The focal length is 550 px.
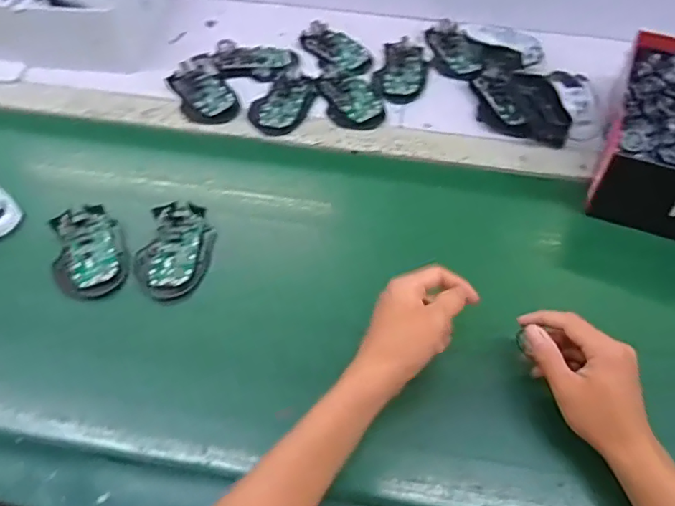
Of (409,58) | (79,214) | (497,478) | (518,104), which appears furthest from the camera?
(409,58)

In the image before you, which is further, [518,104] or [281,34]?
[281,34]

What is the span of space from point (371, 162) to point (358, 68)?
0.18 m

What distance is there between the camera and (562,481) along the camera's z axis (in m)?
0.44

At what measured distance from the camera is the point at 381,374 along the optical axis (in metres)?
0.41

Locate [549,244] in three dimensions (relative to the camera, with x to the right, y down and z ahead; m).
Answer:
(0.227, -0.008, 0.572)

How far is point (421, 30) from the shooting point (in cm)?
81.8

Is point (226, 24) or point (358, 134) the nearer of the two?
point (358, 134)

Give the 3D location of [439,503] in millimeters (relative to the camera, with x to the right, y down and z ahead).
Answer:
(84, 205, 431)

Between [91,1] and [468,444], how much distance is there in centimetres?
70.5

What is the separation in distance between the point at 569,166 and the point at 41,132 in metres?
0.65

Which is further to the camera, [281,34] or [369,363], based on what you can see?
[281,34]

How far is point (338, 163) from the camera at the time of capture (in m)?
0.66

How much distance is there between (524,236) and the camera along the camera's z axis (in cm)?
58.3

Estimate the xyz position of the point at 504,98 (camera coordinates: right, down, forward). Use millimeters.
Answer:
(214, -195, 701)

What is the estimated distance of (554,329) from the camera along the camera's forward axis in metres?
0.45

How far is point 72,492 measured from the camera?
446 millimetres

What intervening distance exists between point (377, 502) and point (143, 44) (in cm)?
69.1

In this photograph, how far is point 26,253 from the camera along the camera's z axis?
603 millimetres

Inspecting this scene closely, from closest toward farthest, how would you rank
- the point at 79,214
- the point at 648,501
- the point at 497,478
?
the point at 648,501, the point at 497,478, the point at 79,214

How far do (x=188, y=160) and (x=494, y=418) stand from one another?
44.9 cm

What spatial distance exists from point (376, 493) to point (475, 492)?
82 millimetres

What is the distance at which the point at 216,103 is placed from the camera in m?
0.73
